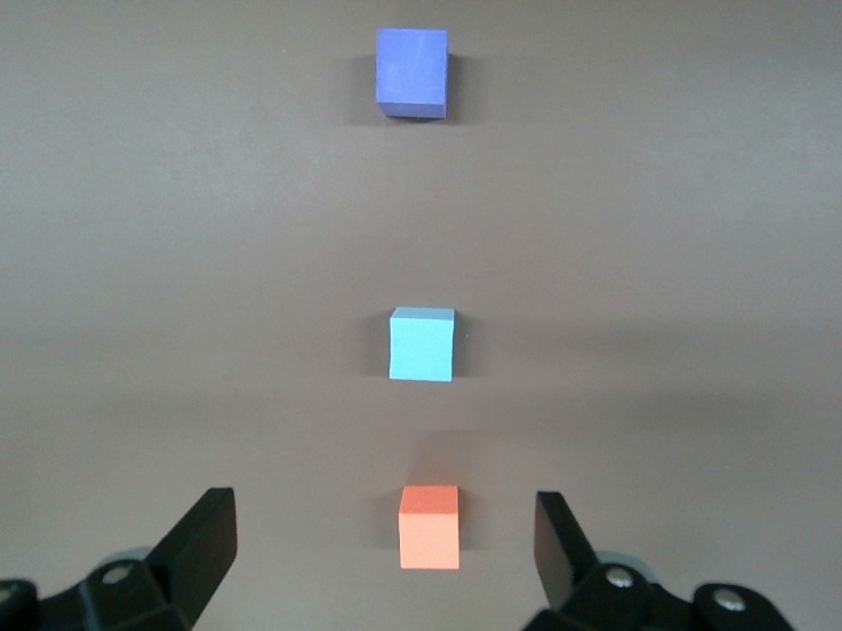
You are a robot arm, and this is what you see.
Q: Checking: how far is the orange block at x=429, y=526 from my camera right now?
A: 20 in
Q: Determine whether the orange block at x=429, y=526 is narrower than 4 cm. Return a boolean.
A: False
